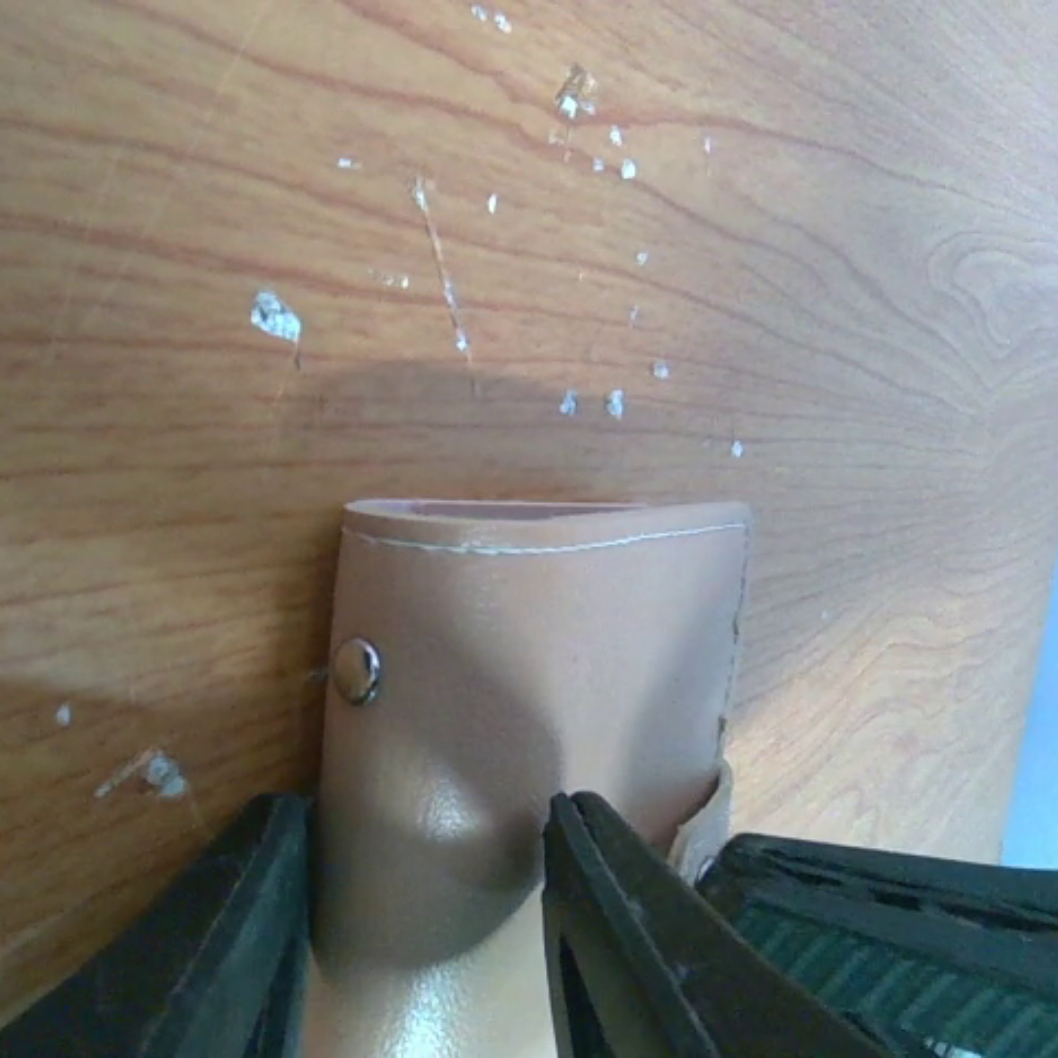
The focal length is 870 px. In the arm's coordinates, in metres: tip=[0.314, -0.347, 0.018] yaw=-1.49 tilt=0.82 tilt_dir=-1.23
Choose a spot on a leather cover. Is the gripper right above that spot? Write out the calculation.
Leather cover: pixel (552, 638)
Where the gripper would land: (421, 847)
Error right in the picture ≈ 0.012 m
Error up in the picture ≈ 0.023 m
Picture right, in the arm's axes = (cos(yaw), sin(yaw)) = (cos(-1.49), sin(-1.49)) = (0.081, -0.997)
Picture up, in the arm's axes = (-sin(yaw), cos(yaw)) = (0.997, 0.081)
Move = error right × picture right + error up × picture up = 0.012 × (0.081, -0.997) + 0.023 × (0.997, 0.081) = (0.024, -0.010) m
Goal = tip + move = (0.314, -0.347) + (0.024, -0.010) = (0.338, -0.357) m
Length of the move = √(0.024² + (-0.010)²) = 0.026 m
Lined up (within 0.02 m)? 0.026 ≥ 0.02, so no
